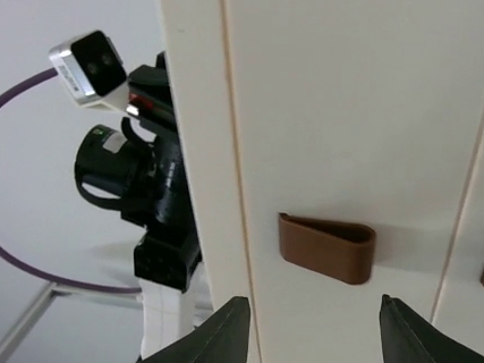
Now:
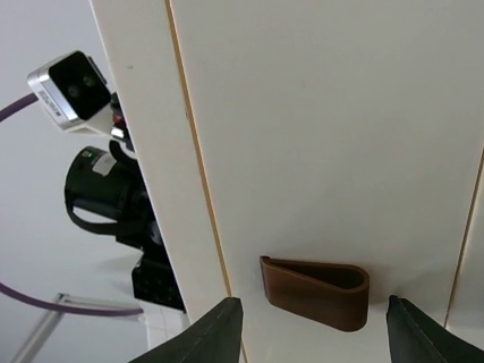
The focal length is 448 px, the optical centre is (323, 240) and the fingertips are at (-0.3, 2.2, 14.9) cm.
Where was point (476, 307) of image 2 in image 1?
[470, 267]
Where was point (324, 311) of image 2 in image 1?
[333, 265]
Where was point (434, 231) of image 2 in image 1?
[433, 192]
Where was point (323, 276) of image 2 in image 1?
[334, 231]
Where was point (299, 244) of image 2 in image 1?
[314, 203]
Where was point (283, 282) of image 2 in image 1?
[297, 237]
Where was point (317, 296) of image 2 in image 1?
[328, 250]
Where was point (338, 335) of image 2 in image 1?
[345, 287]
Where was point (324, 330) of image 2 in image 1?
[332, 283]
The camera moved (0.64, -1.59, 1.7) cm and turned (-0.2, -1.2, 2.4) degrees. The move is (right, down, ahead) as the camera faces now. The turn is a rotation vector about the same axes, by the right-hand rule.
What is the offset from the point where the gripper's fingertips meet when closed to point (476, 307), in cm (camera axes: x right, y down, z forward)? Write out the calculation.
Same point in image 1: (470, 267)
Lens distortion: small
With the camera's turn undone = (470, 267) rotated by (0.2, 1.2, -2.4) degrees = (481, 259)
Parallax in y = 259 − 307 = -48 px
Pixels from centre = 259 − 240 = 19 px
Depth = (focal length × move down − pixels from centre × move ahead) / parallax = (448 × (-1.59) − 19 × 1.7) / (-48) = (-712.32 − 32.3) / (-48) = -744.62 / (-48) = 15.5 cm
Right of the camera = (x − centre x) × depth / focal length = (476 − 323) × 15.5 / 448 = 5.3 cm
Down from the camera = (y − centre y) × depth / focal length = (307 − 240) × 15.5 / 448 = 2.3 cm
Offset = (right, down, depth) − fingertips = (5.3, 2.3, 15.5) − (-0.3, 2.2, 14.9) = (5.6, 0.1, 0.6) cm
Would closing now pinch that exact spot? no
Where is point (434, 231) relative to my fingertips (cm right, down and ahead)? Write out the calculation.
Same point in image 1: (433, 192)
Lens distortion: small
With the camera's turn undone = (433, 192) rotated by (0.2, 1.2, -2.4) degrees = (441, 185)
Parallax in y = 185 − 231 = -46 px
Pixels from centre = 185 − 240 = -55 px
Depth = (focal length × move down − pixels from centre × move ahead) / parallax = (448 × (-1.59) − (-55) × 1.7) / (-46) = (-712.32 − (-93.5)) / (-46) = -618.82 / (-46) = 13.5 cm
Right of the camera = (x − centre x) × depth / focal length = (434 − 323) × 13.5 / 448 = 3.3 cm
Down from the camera = (y − centre y) × depth / focal length = (231 − 240) × 13.5 / 448 = -0.3 cm
Offset = (right, down, depth) − fingertips = (3.3, -0.3, 13.5) − (-0.3, 2.2, 14.9) = (3.6, -2.5, -1.4) cm
Would closing now pinch that exact spot? no
